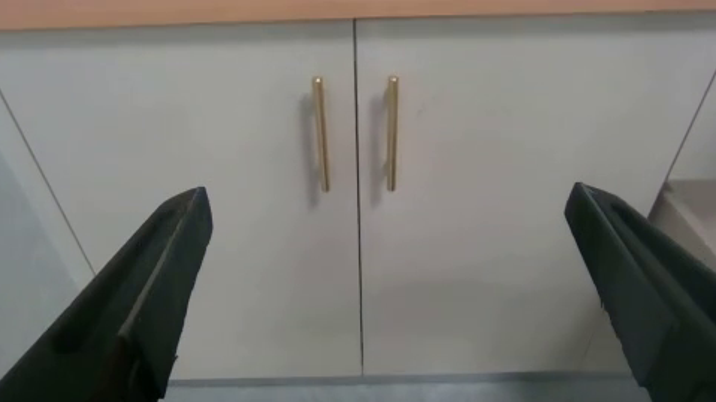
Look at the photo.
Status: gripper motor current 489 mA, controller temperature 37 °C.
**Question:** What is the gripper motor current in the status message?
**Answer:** The gripper motor current is 489 mA.

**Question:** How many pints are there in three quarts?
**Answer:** Six pints

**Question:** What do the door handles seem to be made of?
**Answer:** Brass-coloured metal

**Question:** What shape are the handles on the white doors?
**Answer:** Long, thin bars

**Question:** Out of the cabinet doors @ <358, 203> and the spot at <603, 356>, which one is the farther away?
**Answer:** spot at <603, 356>

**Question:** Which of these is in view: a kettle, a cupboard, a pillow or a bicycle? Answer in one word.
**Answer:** Cupboard

